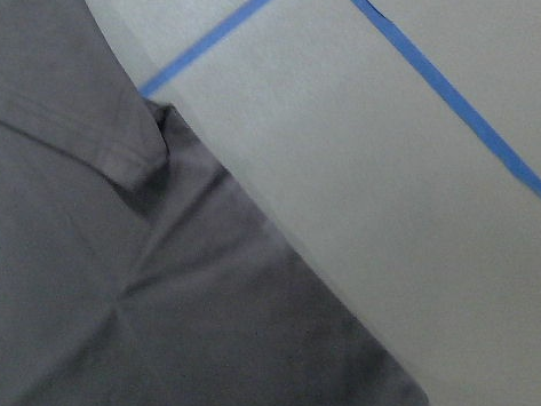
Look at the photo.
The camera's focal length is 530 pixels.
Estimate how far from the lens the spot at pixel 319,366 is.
12.0 inches

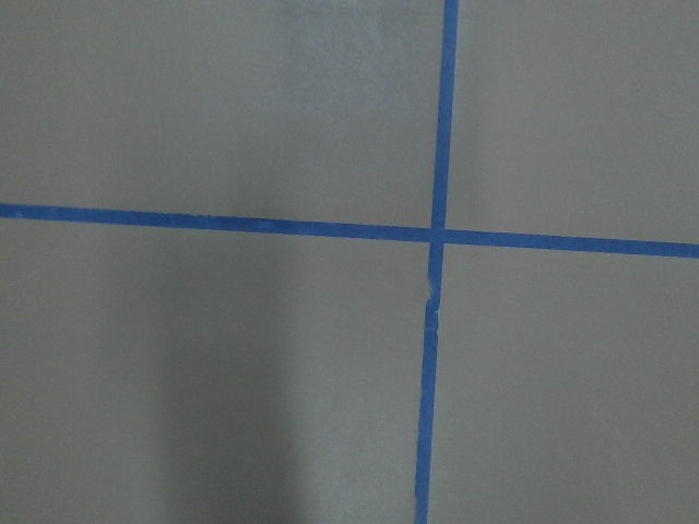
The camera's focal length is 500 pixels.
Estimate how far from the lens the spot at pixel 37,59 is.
13.7 inches

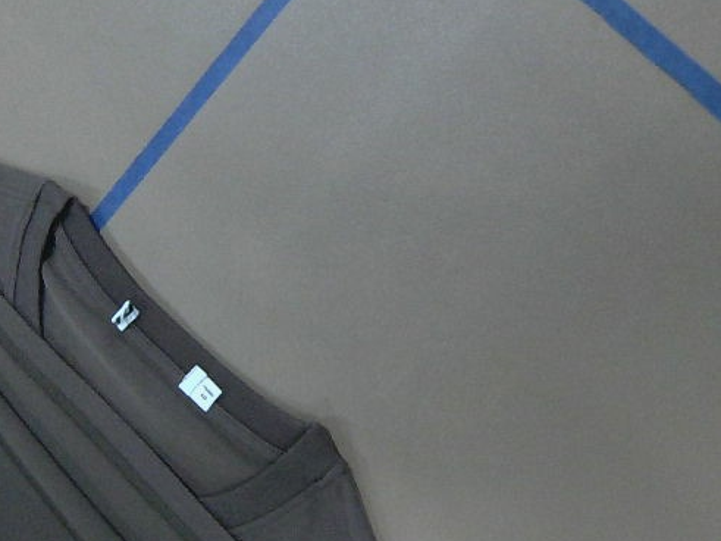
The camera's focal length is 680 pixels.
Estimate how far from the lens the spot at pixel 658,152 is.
10.1 inches

